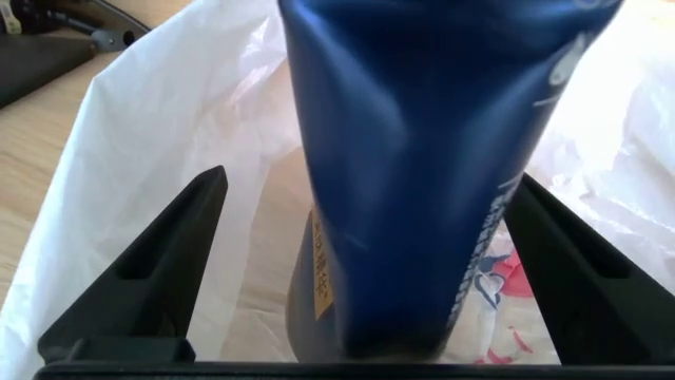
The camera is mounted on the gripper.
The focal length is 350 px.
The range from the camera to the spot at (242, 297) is 15cm.
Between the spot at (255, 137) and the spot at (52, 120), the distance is 22cm.
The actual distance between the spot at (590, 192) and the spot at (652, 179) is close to 2cm.
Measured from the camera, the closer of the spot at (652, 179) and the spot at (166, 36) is the spot at (166, 36).
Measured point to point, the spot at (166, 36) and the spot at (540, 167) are 17cm apart.
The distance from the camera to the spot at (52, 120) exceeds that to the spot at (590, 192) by 10cm.
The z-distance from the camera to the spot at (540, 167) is 17cm.
